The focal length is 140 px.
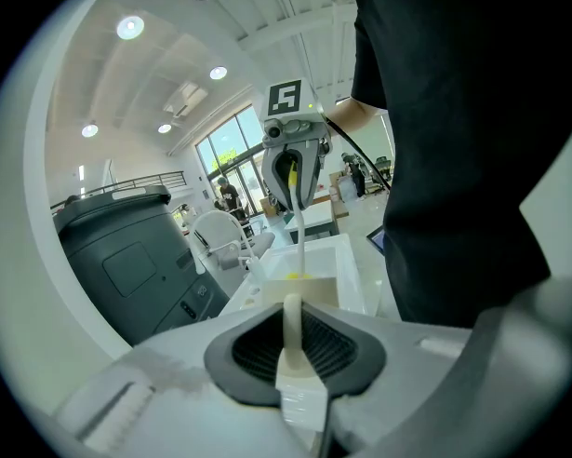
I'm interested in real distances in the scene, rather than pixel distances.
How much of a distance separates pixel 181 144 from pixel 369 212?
740.6 cm

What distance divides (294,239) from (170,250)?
925 millimetres

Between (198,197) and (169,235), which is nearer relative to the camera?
(169,235)

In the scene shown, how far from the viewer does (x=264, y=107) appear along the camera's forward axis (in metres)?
0.178

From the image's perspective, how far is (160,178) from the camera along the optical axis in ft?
14.022

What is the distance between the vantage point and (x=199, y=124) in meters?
4.111

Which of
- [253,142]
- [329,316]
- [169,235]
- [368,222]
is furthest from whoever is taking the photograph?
[253,142]

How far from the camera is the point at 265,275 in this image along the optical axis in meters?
0.587

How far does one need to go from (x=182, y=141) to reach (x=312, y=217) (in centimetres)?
661.0

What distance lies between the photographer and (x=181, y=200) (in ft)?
17.146

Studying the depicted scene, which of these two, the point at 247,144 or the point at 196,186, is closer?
the point at 247,144

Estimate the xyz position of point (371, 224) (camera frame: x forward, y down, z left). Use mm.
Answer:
(2479, -88, -1658)

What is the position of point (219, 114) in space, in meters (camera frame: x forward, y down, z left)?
(4.223, -4.353, 2.541)

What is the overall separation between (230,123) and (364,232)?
6.044m

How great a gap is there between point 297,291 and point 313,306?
2.7 centimetres

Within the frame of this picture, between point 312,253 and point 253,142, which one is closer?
point 312,253

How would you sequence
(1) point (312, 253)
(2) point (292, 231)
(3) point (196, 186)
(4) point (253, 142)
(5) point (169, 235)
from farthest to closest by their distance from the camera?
(3) point (196, 186) > (4) point (253, 142) > (2) point (292, 231) > (1) point (312, 253) > (5) point (169, 235)

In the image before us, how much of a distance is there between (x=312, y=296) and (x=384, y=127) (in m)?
5.831

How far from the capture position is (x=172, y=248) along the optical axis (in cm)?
47.3

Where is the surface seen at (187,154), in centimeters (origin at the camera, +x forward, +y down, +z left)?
(514.1, -338.2, 440.6)

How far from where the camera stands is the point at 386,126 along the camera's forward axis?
136.63 inches

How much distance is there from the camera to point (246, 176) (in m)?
5.383

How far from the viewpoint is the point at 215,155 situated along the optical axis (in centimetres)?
522.1
